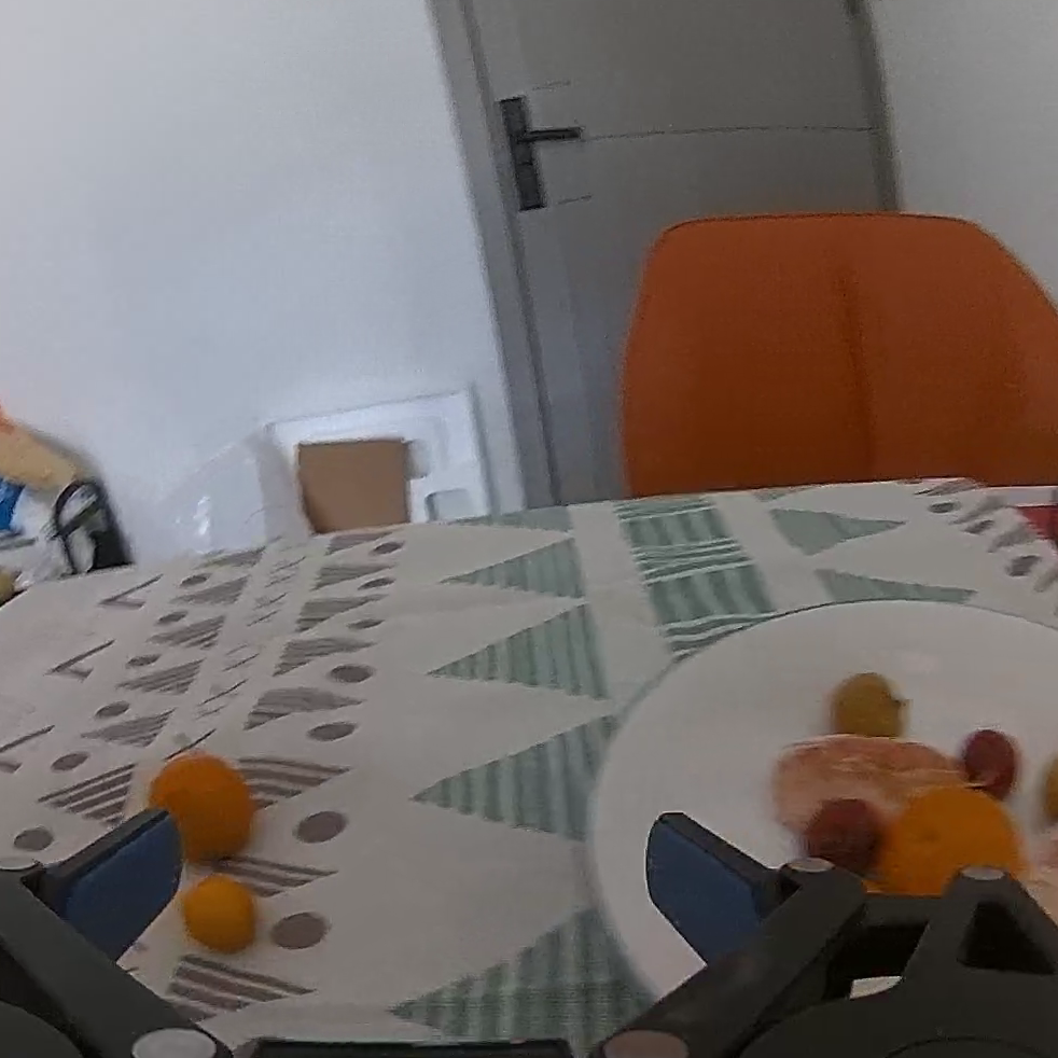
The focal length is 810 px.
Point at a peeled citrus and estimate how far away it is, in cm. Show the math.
Position in the image: (206, 797)
Opposite edges: (173, 757), (237, 852)
Size in pixels = sqrt((237 - 173)**2 + (852 - 757)**2) = 115 px
Physical size ~ 4.0 cm
Depth = focal length * physical size / size in pixels = 810 * 4.0 / 115 = 28.2 cm
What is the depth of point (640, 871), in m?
0.197
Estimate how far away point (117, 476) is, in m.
1.862
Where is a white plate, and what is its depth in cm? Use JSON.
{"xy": [702, 739], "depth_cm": 24.2}
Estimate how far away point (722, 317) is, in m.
0.617
